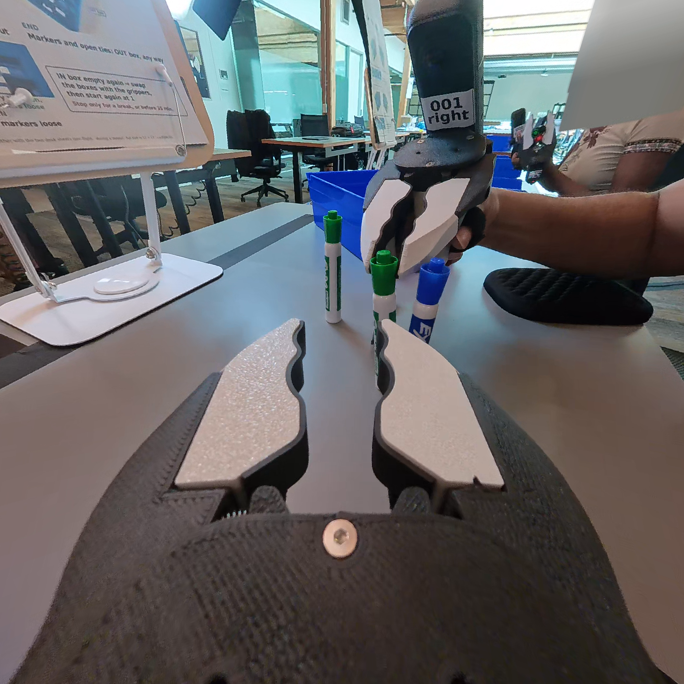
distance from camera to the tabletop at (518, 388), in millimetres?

approx. 261 millimetres

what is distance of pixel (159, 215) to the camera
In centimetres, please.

approx. 314.6 centimetres

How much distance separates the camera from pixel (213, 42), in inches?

approx. 183.0 inches

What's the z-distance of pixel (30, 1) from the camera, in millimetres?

approx. 248 millimetres

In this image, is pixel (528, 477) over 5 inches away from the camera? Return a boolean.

false

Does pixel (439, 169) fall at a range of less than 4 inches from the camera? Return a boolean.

false

